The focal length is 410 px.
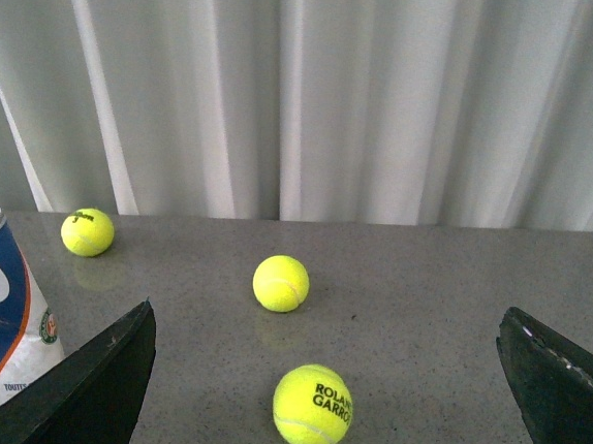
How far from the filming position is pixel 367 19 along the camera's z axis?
563 millimetres

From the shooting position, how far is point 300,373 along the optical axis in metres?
0.349

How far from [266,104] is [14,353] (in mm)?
467

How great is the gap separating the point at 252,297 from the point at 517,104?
46.3 cm

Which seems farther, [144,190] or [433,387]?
[144,190]

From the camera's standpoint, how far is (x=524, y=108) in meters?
0.591

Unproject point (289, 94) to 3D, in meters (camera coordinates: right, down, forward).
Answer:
(-0.010, -0.182, 0.588)

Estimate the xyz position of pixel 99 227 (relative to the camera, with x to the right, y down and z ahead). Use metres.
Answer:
(-0.278, 0.008, 0.572)

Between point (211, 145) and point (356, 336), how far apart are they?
365mm

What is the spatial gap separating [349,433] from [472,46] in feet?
1.748

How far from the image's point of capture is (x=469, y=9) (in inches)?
21.77

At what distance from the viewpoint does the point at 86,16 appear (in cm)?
52.1

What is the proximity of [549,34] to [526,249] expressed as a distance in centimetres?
30.5

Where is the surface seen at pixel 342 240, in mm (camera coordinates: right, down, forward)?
(72, 29, 651)

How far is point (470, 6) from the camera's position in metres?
0.551

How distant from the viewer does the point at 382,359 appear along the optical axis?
442 millimetres

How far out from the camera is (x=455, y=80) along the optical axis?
1.984 feet

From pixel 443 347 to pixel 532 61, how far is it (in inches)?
15.81

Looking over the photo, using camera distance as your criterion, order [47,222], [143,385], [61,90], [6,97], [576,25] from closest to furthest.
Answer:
[143,385]
[576,25]
[6,97]
[61,90]
[47,222]

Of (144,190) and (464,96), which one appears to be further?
(144,190)

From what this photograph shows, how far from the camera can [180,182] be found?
0.710 metres

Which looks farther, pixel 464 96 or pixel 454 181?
pixel 454 181

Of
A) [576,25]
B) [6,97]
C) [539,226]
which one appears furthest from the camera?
[539,226]
